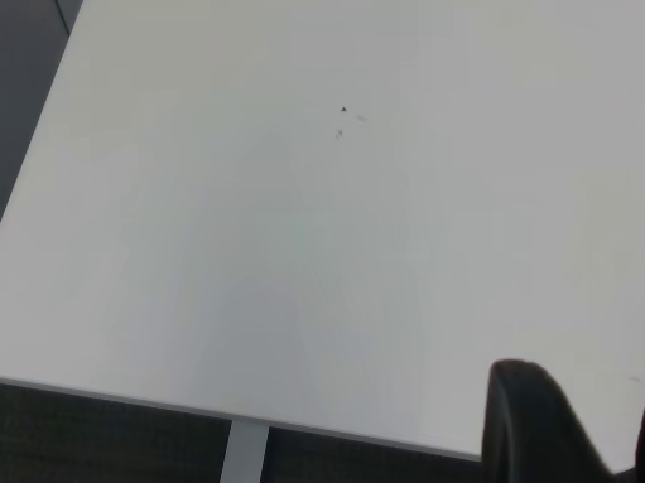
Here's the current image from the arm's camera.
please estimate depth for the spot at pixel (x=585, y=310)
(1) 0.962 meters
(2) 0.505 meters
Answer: 2
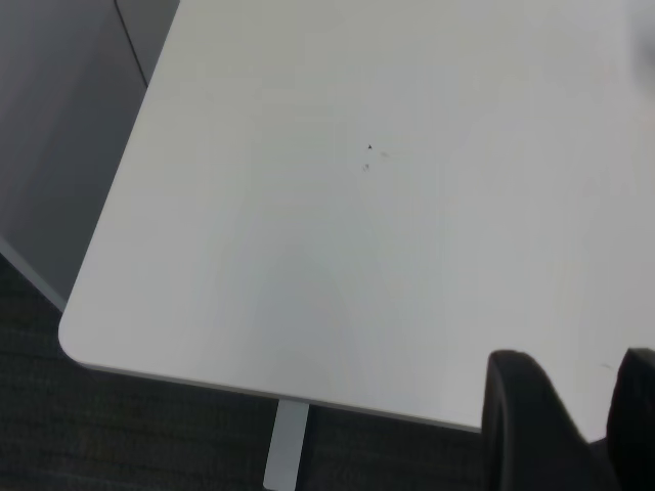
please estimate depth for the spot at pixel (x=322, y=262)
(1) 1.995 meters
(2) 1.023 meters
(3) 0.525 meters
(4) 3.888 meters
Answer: 3
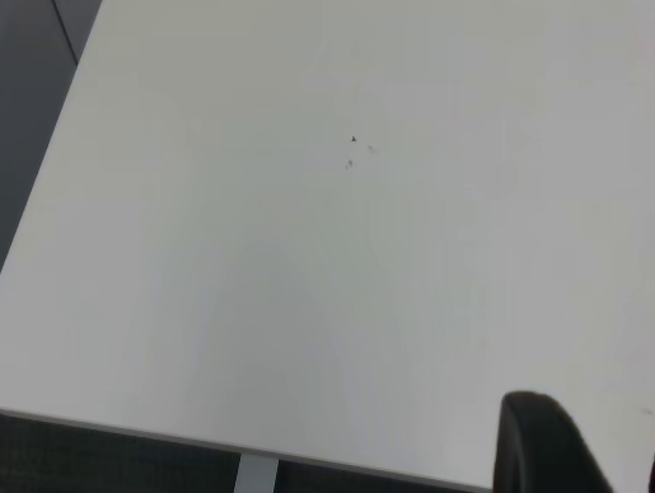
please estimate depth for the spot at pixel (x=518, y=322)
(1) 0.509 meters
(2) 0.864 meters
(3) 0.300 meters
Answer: 1
